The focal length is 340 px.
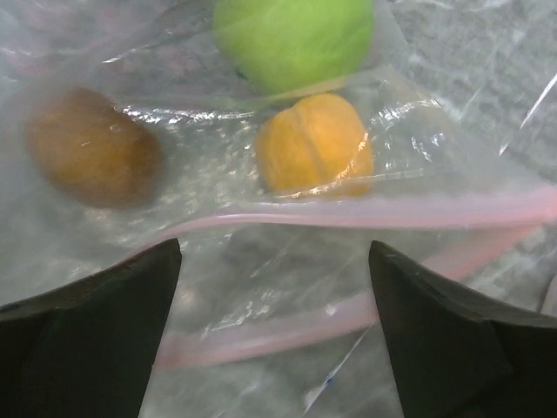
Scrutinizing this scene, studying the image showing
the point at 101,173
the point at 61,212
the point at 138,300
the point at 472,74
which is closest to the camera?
the point at 138,300

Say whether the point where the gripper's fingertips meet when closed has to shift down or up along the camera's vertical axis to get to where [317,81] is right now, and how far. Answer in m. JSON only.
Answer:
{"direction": "up", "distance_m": 0.083}

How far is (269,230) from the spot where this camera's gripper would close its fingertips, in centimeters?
5.6

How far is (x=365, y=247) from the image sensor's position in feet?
0.68

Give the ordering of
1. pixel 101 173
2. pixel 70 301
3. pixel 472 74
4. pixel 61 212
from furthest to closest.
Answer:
pixel 472 74 → pixel 61 212 → pixel 101 173 → pixel 70 301

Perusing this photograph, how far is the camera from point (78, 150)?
0.554 ft

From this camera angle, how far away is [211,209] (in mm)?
205

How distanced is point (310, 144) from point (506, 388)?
11.7 cm

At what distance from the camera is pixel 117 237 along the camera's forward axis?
20.1 cm

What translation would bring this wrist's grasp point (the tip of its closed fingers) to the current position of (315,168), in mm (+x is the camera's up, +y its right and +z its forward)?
(36, 19, 9)

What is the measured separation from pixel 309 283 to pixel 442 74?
16.1 cm

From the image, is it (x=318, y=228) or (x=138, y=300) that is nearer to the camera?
(x=138, y=300)

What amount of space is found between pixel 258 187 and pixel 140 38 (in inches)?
4.82

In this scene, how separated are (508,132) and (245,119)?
0.17 metres

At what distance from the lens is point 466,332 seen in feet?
0.23

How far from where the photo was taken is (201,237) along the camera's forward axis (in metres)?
0.20

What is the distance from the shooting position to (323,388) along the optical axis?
7.72 inches

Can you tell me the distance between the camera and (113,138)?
175 millimetres

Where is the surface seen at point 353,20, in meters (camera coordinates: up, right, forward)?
(0.092, 0.034, 0.168)

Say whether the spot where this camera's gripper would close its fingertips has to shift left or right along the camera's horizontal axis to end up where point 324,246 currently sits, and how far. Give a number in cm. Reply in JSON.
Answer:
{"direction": "right", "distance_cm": 2.9}

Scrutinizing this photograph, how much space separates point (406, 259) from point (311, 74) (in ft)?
0.34

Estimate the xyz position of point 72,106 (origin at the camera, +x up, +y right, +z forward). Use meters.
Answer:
(0.053, -0.111, 0.178)

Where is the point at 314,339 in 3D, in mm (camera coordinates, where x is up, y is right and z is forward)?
(-77, 17, 199)

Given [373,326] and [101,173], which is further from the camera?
[373,326]

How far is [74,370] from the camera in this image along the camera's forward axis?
0.08m

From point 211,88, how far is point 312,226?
0.350ft

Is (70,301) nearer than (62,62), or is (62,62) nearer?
(70,301)
